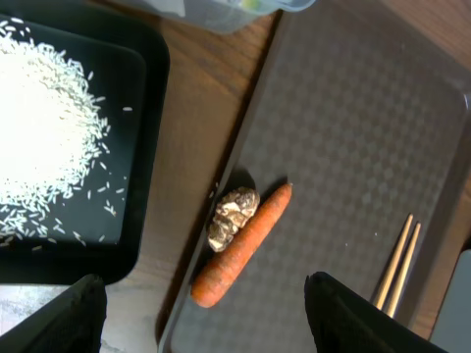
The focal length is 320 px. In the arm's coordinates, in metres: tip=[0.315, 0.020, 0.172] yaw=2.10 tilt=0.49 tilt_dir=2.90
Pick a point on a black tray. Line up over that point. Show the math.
Black tray: pixel (118, 47)
Going straight down, the gripper lands at: (129, 195)
Gap right in the picture ≈ -0.006 m
Gap up in the picture ≈ 0.116 m
Picture right, in the arm's axes = (cos(yaw), sin(yaw)) = (cos(2.10), sin(2.10)) = (-0.505, 0.863)
Picture up, in the arm's axes = (-sin(yaw), cos(yaw)) = (-0.863, -0.505)
Move = gap right × picture right + gap up × picture up = -0.006 × (-0.505, 0.863) + 0.116 × (-0.863, -0.505) = (-0.097, -0.064) m
Target = tip + move = (0.315, 0.020) + (-0.097, -0.064) = (0.218, -0.044) m
Length of the move = √((-0.097)² + (-0.064)²) = 0.116 m
Lined up before the move (within 0.02 m)? 0.116 ≥ 0.02, so no
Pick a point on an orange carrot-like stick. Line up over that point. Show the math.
Orange carrot-like stick: pixel (216, 278)
Going straight down, the gripper lands at: (129, 195)
Gap right in the picture ≈ 0.067 m
Gap up in the picture ≈ -0.070 m
Picture right, in the arm's axes = (cos(yaw), sin(yaw)) = (cos(2.10), sin(2.10)) = (-0.505, 0.863)
Picture up, in the arm's axes = (-sin(yaw), cos(yaw)) = (-0.863, -0.505)
Move = gap right × picture right + gap up × picture up = 0.067 × (-0.505, 0.863) + (-0.070) × (-0.863, -0.505) = (0.027, 0.093) m
Target = tip + move = (0.315, 0.020) + (0.027, 0.093) = (0.342, 0.113) m
Length of the move = √(0.027² + 0.093²) = 0.097 m
Lined up before the move (within 0.02 m)? 0.097 ≥ 0.02, so no
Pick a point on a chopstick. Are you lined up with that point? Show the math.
Chopstick: pixel (388, 279)
Going straight down, the gripper lands at: (129, 195)
Gap right in the picture ≈ 0.293 m
Gap up in the picture ≈ -0.116 m
Picture right, in the arm's axes = (cos(yaw), sin(yaw)) = (cos(2.10), sin(2.10)) = (-0.505, 0.863)
Picture up, in the arm's axes = (-sin(yaw), cos(yaw)) = (-0.863, -0.505)
Move = gap right × picture right + gap up × picture up = 0.293 × (-0.505, 0.863) + (-0.116) × (-0.863, -0.505) = (-0.048, 0.311) m
Target = tip + move = (0.315, 0.020) + (-0.048, 0.311) = (0.267, 0.331) m
Length of the move = √((-0.048)² + 0.311²) = 0.315 m
Lined up (within 0.02 m)? 0.315 ≥ 0.02, so no
